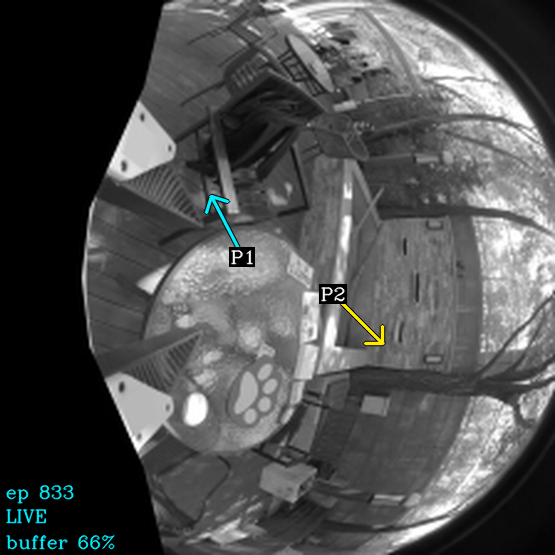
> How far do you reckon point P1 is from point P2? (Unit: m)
3.19
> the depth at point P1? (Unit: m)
0.84
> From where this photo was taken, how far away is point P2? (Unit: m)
3.00
